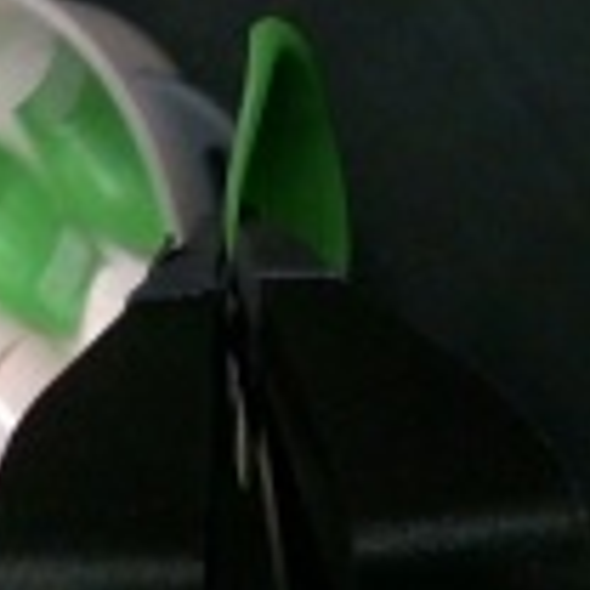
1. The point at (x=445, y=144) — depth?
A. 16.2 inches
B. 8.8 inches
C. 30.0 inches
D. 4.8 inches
B.
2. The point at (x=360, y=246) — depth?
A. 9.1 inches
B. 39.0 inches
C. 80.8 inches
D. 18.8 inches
A.
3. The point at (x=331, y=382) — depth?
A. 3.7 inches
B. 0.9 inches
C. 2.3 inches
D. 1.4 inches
A.
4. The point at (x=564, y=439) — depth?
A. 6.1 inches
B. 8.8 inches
B.
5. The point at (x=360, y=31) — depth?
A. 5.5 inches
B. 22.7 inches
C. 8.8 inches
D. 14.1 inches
C.
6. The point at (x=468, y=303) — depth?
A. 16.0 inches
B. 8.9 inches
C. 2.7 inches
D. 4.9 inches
B.
